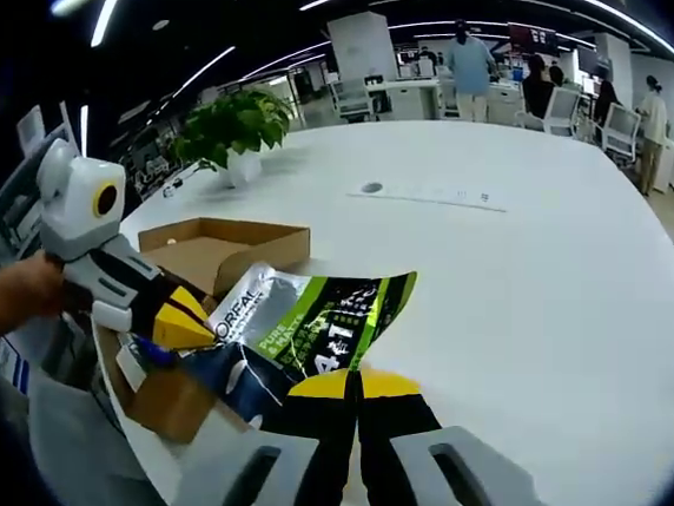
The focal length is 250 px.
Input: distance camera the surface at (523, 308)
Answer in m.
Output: 0.201 m
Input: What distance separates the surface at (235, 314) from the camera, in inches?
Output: 7.1 in
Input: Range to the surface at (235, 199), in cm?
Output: 63.0 cm
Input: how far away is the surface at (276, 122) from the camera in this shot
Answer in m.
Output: 0.614 m
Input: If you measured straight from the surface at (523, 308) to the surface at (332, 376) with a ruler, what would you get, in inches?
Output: 8.7 in
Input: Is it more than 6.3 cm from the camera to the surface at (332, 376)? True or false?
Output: True
